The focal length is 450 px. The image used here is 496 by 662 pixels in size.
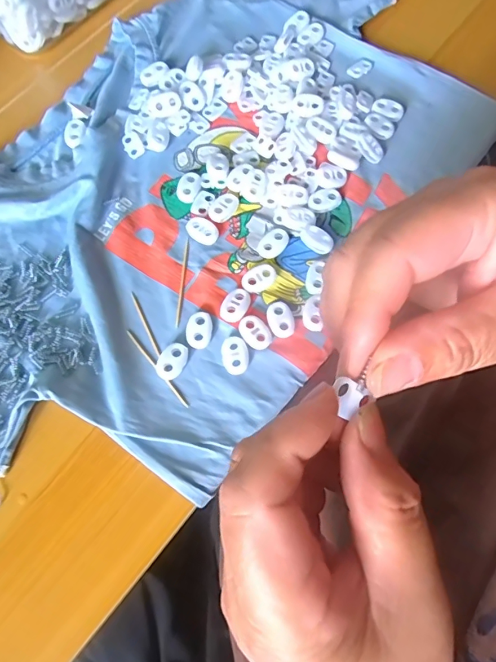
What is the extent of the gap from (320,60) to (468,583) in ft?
1.13

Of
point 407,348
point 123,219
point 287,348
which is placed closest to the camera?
point 407,348

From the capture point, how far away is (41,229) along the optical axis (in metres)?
0.30

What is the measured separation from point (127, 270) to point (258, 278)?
0.279 feet

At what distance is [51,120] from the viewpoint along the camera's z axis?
0.33 m

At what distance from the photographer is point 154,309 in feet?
0.92

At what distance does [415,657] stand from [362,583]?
2.3 centimetres

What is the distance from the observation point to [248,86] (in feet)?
1.08

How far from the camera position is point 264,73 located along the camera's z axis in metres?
0.33

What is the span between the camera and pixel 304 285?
28.0 centimetres

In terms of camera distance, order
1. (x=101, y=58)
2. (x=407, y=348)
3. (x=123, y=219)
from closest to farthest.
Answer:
1. (x=407, y=348)
2. (x=123, y=219)
3. (x=101, y=58)

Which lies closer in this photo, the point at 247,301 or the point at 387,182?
the point at 247,301

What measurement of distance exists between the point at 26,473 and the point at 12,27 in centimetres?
32.0

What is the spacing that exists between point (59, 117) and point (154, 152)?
0.270 feet

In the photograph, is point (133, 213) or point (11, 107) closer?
point (133, 213)

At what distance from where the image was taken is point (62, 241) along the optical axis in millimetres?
297

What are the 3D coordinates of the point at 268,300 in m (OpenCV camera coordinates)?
(0.012, -0.019, 0.277)

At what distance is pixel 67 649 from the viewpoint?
22.7 cm

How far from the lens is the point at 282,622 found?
0.11 metres

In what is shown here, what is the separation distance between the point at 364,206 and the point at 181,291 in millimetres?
133

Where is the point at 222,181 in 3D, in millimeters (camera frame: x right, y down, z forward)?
(-18, -102, 306)

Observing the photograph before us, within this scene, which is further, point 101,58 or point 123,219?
point 101,58

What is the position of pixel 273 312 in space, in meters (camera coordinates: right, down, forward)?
(0.015, -0.011, 0.269)
